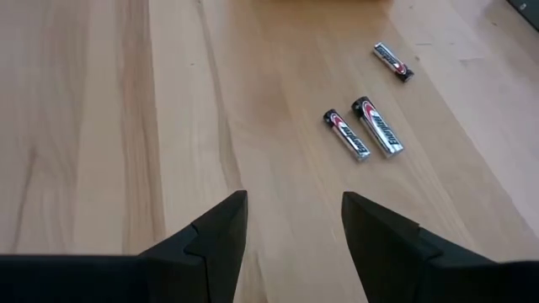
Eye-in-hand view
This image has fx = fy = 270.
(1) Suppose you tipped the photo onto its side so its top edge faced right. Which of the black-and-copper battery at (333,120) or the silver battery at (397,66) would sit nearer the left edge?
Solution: the black-and-copper battery
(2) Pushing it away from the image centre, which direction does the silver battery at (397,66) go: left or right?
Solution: right
